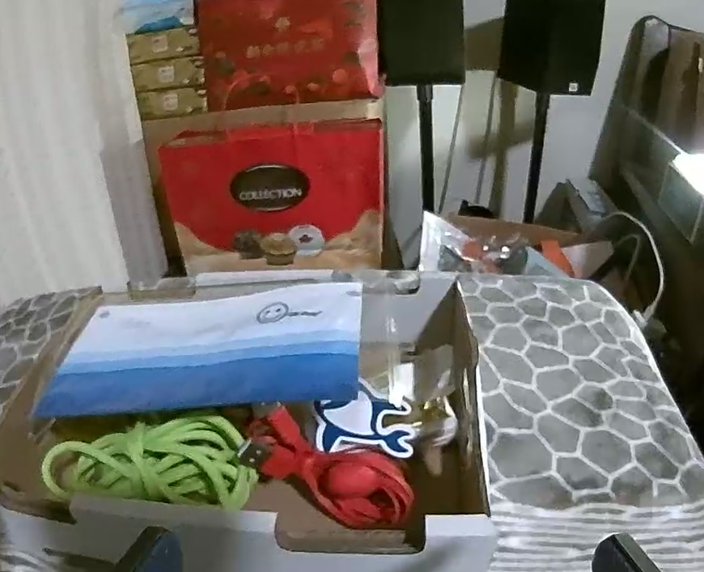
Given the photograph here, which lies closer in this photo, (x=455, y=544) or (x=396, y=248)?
(x=455, y=544)

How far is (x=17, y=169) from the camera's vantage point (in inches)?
19.52

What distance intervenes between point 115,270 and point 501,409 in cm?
58.4

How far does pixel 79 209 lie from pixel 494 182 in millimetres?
915

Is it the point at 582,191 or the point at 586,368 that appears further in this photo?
the point at 582,191

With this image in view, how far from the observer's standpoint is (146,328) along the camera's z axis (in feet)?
0.90

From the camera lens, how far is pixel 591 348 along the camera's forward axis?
34.4cm

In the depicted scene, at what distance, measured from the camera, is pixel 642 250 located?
744 mm

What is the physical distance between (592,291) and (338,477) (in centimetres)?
31.3

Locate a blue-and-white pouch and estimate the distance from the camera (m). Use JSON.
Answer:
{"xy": [215, 353], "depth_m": 0.248}

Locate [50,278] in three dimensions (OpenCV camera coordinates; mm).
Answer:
(-396, -29, 572)

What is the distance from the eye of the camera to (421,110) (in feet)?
2.97

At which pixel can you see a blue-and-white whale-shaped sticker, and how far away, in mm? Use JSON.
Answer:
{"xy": [361, 421], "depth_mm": 252}

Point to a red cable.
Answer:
(353, 482)

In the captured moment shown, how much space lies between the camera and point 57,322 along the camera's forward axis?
0.41 m

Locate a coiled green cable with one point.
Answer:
[159, 470]

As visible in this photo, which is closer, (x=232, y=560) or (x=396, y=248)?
(x=232, y=560)

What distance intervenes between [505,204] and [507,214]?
2.9 centimetres

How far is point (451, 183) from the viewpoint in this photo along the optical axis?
116.7cm

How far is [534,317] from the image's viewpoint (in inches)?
14.90

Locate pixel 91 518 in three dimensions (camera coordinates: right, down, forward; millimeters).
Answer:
(-110, 89, 169)
